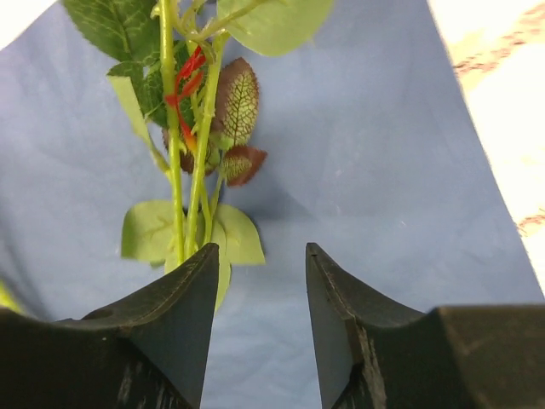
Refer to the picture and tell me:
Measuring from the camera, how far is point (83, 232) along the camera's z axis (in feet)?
0.561

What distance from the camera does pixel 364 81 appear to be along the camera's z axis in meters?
0.148

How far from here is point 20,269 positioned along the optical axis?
0.176 m

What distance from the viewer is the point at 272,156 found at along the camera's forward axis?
0.160 m

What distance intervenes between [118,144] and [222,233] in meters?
0.066

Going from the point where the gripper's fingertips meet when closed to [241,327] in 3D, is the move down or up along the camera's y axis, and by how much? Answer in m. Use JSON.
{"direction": "down", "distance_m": 0.054}

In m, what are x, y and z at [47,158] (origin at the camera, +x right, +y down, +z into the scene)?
(-0.106, -0.022, 0.154)

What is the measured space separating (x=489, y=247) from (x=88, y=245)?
220 mm

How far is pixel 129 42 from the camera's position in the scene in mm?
109

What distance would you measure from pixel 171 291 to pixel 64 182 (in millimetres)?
107

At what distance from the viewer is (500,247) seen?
189 millimetres

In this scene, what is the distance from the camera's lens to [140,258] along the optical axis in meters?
0.178

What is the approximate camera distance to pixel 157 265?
18.1cm

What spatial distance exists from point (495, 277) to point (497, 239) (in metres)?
0.027

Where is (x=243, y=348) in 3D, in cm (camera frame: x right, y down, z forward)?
(-2.0, 9.0, 21.1)

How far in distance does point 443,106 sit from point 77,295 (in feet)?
0.705

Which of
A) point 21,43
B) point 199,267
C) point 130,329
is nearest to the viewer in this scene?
point 130,329

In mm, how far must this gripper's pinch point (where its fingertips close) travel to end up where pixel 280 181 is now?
37

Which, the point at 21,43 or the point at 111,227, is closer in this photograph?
the point at 21,43

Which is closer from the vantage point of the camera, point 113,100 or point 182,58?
point 182,58

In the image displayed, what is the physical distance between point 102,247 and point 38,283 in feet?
0.143

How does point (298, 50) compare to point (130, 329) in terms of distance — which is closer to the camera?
point (130, 329)

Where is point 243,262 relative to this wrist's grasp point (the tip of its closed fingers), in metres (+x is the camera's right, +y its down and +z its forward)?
(-0.011, 0.011, 0.033)

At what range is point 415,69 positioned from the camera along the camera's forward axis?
0.147 metres

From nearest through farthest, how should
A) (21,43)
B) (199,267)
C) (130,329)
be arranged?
1. (130,329)
2. (199,267)
3. (21,43)

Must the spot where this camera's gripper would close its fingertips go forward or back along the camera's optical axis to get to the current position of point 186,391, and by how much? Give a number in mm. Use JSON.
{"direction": "back", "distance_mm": 57}

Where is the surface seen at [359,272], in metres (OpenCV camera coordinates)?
(0.049, 0.038, 0.191)
